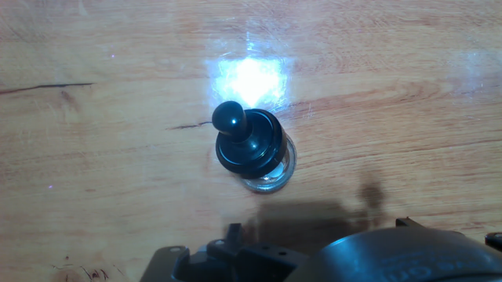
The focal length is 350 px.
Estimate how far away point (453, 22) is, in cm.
42.2
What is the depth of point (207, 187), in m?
0.427
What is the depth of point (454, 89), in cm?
42.3
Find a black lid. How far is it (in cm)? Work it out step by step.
Pixel: (252, 136)
Opposite edges: (216, 143), (284, 133)
Apparent size = sqrt((284 - 216)^2 + (143 - 133)^2) = 69 px
Physical size: about 6.1 cm
Depth = focal length * physical size / apparent size = 350 * 6.1 / 69 = 30.9 cm
